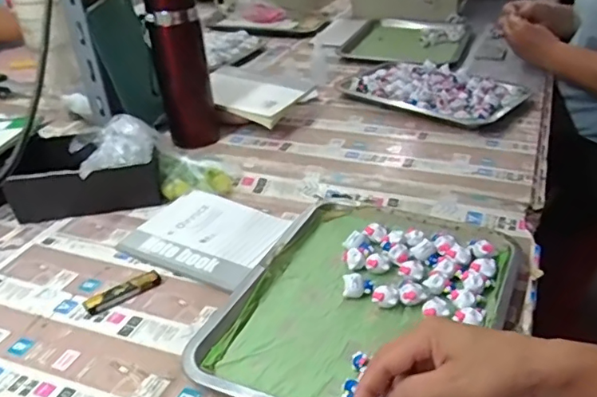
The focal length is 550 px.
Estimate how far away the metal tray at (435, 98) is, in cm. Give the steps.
Edge pixels: (341, 89), (530, 95)
True span ≈ 31.3 cm
Apparent span = √((530 − 341)² + (95 − 89)²) = 189 px
Distance = focal length × true span ÷ apparent span = 550 × 31.3 ÷ 189 = 91.1 cm
